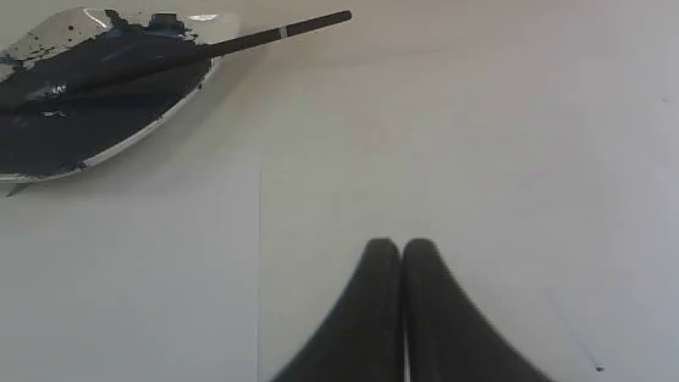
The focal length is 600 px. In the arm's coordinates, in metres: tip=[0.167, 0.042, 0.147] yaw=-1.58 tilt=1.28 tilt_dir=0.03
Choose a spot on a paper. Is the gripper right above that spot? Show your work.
Paper: pixel (122, 309)
Going straight down, the gripper lands: below the picture
Offset right in the picture ≈ -0.160 m
Offset up in the picture ≈ 0.123 m
Picture right, in the arm's axes = (cos(yaw), sin(yaw)) = (cos(-1.58), sin(-1.58)) = (-0.009, -1.000)
Picture up, in the arm's axes = (-sin(yaw), cos(yaw)) = (1.000, -0.009)
Move = offset right × picture right + offset up × picture up = -0.160 × (-0.009, -1.000) + 0.123 × (1.000, -0.009) = (0.124, 0.159) m
Goal = tip + move = (0.167, 0.042) + (0.124, 0.159) = (0.291, 0.201) m
Length of the move = √(0.124² + 0.159²) = 0.202 m
Lined up (within 0.02 m)? 0.202 ≥ 0.02, so no
